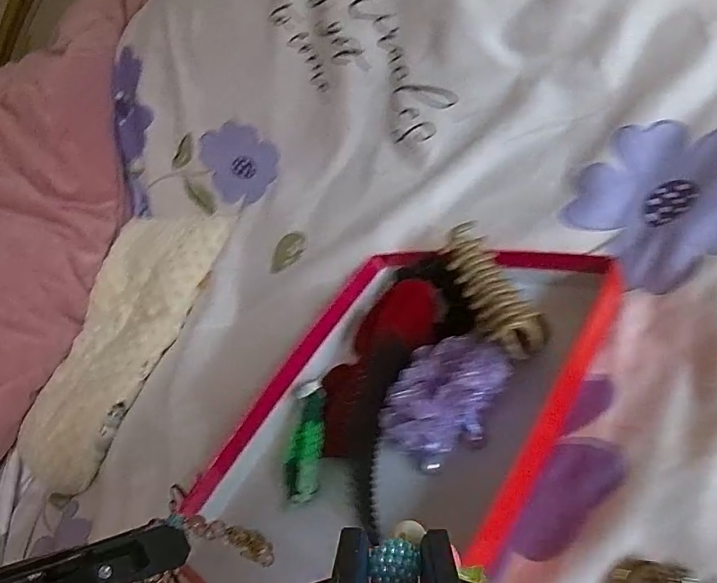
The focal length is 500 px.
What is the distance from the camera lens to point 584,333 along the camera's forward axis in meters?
0.246

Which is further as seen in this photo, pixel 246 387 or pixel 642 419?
pixel 246 387

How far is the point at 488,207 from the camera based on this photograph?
1.325 ft

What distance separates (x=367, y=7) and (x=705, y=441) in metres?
0.484

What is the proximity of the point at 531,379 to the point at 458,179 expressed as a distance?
224mm

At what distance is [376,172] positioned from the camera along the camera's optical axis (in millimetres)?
526

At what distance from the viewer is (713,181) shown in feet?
0.915

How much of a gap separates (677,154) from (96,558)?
1.399 ft

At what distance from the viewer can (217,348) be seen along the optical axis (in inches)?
21.28

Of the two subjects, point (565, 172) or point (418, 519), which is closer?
point (418, 519)

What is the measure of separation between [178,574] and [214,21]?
610mm

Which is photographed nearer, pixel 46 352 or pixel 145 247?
pixel 46 352

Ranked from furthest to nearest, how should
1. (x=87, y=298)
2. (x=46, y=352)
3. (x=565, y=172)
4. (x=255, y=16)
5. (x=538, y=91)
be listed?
(x=87, y=298) → (x=46, y=352) → (x=255, y=16) → (x=538, y=91) → (x=565, y=172)

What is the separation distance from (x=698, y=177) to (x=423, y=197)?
237 millimetres

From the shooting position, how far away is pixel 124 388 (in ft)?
1.881

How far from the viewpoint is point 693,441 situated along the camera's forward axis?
182 mm

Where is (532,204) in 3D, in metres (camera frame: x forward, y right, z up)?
(0.376, 0.132, 0.073)

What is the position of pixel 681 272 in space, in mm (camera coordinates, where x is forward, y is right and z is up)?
(267, 196, 22)

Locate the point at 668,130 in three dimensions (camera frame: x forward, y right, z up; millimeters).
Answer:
(326, 230, 139)

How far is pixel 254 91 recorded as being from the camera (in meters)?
0.604

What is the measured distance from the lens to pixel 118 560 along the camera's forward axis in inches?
6.47

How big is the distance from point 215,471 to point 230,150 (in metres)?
0.491

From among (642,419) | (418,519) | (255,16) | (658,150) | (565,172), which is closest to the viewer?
(642,419)
